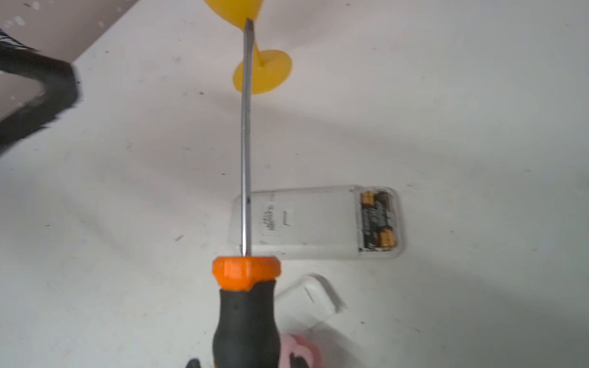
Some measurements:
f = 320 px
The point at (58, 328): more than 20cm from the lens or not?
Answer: Yes.
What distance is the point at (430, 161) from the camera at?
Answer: About 28.6cm.
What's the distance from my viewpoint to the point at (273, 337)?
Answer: About 8.3cm.
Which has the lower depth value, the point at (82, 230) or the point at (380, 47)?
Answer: The point at (82, 230).
